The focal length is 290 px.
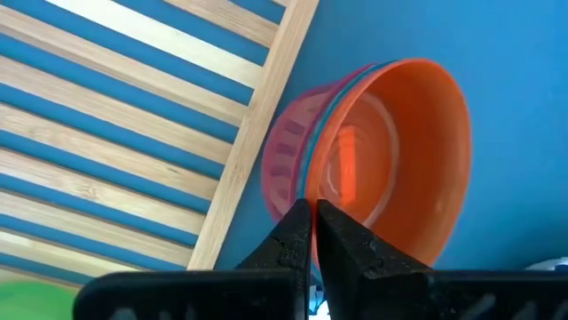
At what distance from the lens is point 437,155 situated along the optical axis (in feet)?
0.52

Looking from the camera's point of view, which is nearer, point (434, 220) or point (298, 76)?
point (434, 220)

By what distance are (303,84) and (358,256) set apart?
14.8 cm

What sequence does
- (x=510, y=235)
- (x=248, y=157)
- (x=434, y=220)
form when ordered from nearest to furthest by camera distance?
(x=434, y=220) < (x=248, y=157) < (x=510, y=235)

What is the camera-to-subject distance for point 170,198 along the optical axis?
20.0 centimetres

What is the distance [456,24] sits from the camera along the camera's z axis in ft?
0.64

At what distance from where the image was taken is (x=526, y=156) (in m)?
0.22

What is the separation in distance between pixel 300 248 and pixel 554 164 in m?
0.26

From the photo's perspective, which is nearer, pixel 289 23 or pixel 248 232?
pixel 289 23

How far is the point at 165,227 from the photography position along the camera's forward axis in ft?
0.67

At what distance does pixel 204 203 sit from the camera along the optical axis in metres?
0.20

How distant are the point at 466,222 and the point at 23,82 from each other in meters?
0.33

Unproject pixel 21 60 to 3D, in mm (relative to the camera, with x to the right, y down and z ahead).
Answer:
(-162, -62, 175)

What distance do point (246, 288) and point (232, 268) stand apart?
0.624 feet

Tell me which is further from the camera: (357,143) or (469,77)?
(469,77)

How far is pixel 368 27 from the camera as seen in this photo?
0.624 feet

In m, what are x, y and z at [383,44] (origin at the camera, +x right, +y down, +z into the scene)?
(0.066, -0.079, 0.193)

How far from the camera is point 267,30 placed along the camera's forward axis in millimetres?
183

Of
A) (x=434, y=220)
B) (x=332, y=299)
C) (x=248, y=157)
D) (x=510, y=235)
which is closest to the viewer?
(x=332, y=299)

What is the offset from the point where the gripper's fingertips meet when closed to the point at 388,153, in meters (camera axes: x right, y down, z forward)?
(0.049, -0.024, 0.058)

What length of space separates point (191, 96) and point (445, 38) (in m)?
0.18

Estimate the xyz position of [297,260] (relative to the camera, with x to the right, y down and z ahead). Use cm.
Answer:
(0.2, 2.1, 6.2)

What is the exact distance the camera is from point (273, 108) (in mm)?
183

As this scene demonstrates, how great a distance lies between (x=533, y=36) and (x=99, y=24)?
291 mm

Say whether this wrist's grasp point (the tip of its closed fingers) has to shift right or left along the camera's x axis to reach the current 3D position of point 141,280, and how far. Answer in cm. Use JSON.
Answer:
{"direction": "left", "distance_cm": 2.8}

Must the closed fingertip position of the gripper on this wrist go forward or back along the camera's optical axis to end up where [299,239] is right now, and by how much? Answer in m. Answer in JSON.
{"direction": "back", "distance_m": 0.037}

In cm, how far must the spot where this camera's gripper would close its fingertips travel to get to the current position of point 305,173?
1.5
